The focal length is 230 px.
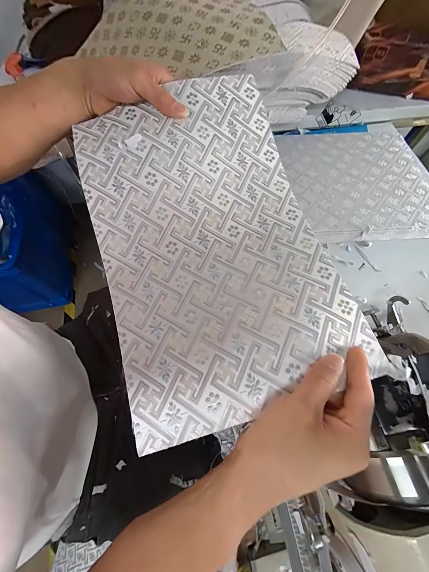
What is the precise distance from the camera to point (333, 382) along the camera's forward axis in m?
0.208

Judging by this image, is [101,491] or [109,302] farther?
[109,302]

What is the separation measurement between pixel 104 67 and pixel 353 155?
1.628 feet

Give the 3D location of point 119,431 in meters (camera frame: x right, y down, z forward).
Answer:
(-0.177, 0.270, 0.445)

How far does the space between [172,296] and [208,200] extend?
13.8 centimetres

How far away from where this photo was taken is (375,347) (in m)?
0.246

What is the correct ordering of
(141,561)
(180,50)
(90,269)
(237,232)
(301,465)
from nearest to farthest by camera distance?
(301,465) < (141,561) < (237,232) < (180,50) < (90,269)

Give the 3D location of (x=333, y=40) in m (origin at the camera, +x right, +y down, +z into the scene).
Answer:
(0.268, -0.551, 0.500)

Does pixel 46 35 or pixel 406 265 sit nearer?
pixel 406 265

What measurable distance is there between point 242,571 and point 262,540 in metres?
0.107

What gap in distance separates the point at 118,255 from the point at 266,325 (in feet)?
0.651

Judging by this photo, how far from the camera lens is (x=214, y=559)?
0.591ft

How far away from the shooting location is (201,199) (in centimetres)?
30.8

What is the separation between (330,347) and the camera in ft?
0.783

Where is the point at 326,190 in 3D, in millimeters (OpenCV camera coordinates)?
(231, -198, 469)

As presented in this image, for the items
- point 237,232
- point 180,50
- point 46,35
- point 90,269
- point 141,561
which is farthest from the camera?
point 90,269

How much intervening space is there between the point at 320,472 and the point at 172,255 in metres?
0.253

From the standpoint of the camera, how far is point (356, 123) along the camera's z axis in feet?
1.866

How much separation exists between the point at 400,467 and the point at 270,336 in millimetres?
157

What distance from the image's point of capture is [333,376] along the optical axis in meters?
0.210

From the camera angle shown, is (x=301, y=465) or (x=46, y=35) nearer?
(x=301, y=465)

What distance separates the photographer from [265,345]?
24.6 cm

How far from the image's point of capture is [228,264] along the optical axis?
11.70 inches
